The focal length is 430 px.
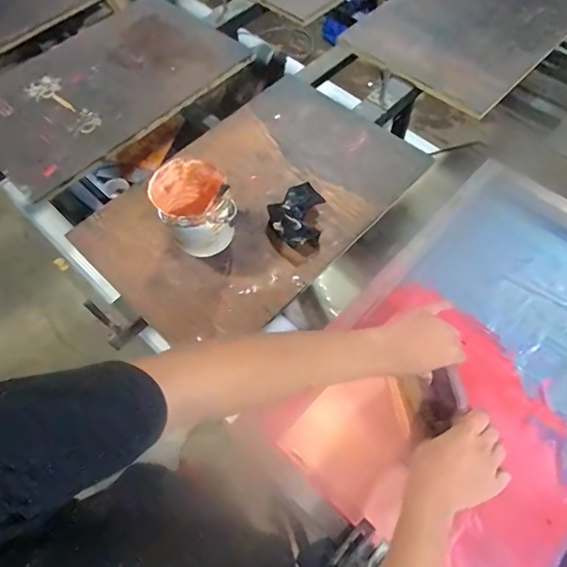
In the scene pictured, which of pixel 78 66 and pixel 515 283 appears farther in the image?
pixel 78 66

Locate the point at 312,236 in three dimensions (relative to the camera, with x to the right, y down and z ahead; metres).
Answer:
(0.050, -0.083, 0.753)

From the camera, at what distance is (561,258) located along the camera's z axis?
2.381 ft

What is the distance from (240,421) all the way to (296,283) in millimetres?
249

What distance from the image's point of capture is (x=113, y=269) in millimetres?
761

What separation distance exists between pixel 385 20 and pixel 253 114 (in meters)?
0.563

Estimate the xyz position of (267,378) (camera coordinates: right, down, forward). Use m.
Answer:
(-0.016, 0.090, 0.411)

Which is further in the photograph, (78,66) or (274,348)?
(78,66)

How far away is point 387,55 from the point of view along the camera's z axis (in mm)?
1167

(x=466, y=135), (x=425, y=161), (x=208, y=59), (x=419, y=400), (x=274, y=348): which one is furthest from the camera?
(x=466, y=135)

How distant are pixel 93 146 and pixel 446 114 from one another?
1.808m

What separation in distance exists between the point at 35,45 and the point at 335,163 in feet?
3.158

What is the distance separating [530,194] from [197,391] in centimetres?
67.3

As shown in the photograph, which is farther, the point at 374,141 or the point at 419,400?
the point at 374,141

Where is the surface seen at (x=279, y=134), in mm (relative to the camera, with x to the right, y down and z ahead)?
(-8, -308, 889)

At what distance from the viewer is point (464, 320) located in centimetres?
67.2

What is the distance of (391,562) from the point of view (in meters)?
0.417

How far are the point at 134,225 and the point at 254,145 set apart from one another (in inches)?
11.26

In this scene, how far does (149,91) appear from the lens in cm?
101.2

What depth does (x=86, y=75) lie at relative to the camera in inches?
40.00

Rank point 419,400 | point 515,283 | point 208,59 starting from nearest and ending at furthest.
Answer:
point 419,400 < point 515,283 < point 208,59

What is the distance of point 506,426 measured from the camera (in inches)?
24.13

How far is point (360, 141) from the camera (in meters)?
0.889
